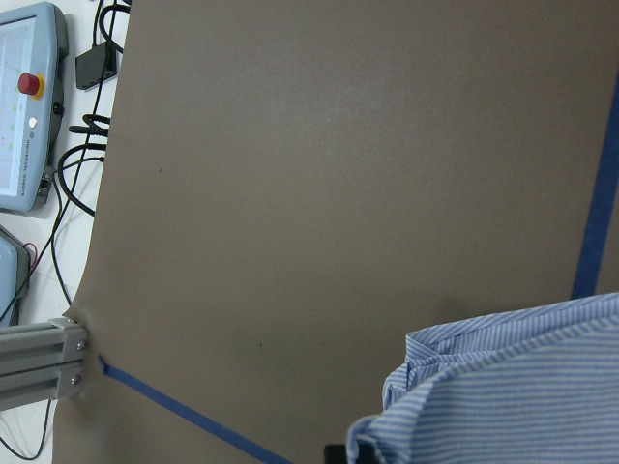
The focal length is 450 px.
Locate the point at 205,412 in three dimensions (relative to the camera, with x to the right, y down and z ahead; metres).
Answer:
(-0.081, 0.140, 0.345)

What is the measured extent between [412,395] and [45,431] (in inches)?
25.31

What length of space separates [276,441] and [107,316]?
0.656ft

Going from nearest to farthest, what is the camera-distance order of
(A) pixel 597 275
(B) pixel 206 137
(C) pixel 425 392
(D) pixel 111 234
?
1. (C) pixel 425 392
2. (A) pixel 597 275
3. (B) pixel 206 137
4. (D) pixel 111 234

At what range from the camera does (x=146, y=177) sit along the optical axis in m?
0.396

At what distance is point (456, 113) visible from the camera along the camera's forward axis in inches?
10.42

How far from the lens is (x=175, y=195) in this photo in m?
0.377

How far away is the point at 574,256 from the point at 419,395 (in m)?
0.117

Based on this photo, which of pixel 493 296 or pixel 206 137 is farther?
pixel 206 137

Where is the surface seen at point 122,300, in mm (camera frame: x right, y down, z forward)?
(-169, 62, 401)

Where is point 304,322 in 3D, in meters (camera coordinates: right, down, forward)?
(-0.005, 0.063, 0.306)

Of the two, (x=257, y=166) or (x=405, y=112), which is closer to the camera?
(x=405, y=112)

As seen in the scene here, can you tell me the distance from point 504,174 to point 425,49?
0.306 feet

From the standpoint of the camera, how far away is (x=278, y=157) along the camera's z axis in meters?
0.327

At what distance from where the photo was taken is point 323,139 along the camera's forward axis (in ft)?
1.012

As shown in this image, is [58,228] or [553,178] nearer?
[553,178]

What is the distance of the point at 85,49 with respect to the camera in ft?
2.043

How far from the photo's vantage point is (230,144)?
1.151ft

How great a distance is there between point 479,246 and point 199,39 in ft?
0.919

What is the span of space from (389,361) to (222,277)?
0.468 ft

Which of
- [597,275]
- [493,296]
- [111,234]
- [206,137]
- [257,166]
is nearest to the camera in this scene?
[597,275]

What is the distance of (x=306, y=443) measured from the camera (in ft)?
0.978

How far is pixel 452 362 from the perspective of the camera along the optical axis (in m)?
0.243
